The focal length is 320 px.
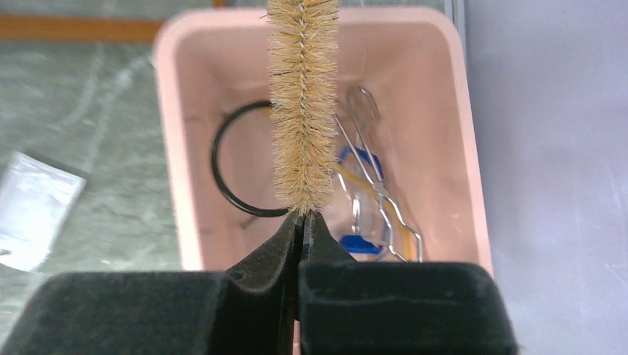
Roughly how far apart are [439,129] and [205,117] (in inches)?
7.27

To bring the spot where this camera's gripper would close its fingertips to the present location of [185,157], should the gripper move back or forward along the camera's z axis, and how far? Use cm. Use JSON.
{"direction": "forward", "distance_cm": 4.4}

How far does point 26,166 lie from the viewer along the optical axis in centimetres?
29.6

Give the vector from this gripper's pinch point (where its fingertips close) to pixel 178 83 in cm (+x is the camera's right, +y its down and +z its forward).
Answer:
(-8.1, -7.5, 4.5)

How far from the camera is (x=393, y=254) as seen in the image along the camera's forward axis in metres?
0.326

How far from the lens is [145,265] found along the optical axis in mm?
318

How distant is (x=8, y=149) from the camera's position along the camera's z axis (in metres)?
0.294

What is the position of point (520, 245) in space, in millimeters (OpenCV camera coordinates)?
(235, 81, 374)

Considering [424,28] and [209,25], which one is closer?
[209,25]

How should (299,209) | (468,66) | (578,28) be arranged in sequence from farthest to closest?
(468,66) → (578,28) → (299,209)

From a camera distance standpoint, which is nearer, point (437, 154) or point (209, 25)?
point (209, 25)

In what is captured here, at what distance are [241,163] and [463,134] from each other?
0.706 feet

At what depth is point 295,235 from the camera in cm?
10.8

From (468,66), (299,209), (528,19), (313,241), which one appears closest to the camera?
(313,241)

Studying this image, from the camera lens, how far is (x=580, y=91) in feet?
0.993

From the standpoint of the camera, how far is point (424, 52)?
25.7cm

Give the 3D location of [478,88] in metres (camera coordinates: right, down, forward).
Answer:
(0.214, -0.118, 0.430)

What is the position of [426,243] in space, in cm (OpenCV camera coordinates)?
(10.1, 6.4, 30.3)

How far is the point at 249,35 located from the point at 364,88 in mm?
163

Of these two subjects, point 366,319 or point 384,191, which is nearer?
point 366,319

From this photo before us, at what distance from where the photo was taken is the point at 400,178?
33.4 cm

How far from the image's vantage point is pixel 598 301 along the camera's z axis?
0.293 meters

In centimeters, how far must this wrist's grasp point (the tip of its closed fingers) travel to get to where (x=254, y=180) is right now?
20.3

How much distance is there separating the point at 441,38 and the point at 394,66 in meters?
0.063

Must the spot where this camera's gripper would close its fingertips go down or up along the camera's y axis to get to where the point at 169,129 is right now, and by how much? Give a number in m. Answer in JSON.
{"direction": "up", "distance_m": 0.046}

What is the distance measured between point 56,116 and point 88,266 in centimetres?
14.7

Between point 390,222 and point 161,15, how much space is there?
319mm
